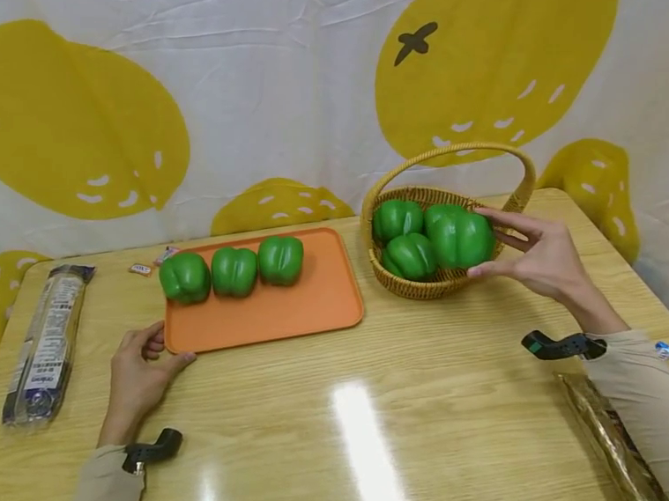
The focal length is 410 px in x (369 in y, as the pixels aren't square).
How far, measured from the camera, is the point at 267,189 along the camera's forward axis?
2.250ft

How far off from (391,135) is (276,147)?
178 millimetres

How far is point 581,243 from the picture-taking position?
2.383 ft

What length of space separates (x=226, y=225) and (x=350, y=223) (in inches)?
9.09

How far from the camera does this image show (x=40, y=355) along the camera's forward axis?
554 mm

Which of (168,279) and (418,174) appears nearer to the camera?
(168,279)

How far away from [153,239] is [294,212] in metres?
0.265

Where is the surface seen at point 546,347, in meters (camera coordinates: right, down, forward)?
(0.237, 0.122, 0.488)

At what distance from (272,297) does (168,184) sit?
26.2 centimetres

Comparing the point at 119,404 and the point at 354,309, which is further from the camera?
the point at 354,309

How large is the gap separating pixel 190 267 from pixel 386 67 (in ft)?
1.393

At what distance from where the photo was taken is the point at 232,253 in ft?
2.061

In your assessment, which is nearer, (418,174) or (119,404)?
(119,404)

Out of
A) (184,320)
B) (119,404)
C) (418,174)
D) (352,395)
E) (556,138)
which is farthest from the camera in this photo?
(556,138)

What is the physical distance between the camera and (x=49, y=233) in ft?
2.159

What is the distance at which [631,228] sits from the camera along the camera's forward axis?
69.8 centimetres

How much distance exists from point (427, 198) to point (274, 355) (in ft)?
1.278

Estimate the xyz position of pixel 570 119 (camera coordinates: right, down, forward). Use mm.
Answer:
(403, -251, 745)

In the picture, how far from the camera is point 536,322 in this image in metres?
0.620

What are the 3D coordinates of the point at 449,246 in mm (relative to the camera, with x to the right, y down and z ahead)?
(146, -6, 544)

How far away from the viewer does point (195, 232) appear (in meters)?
0.729

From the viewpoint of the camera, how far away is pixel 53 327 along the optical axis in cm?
58.5

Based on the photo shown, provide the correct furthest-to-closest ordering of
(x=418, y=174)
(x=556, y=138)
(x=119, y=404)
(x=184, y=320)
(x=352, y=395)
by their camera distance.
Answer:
(x=556, y=138) → (x=418, y=174) → (x=184, y=320) → (x=352, y=395) → (x=119, y=404)
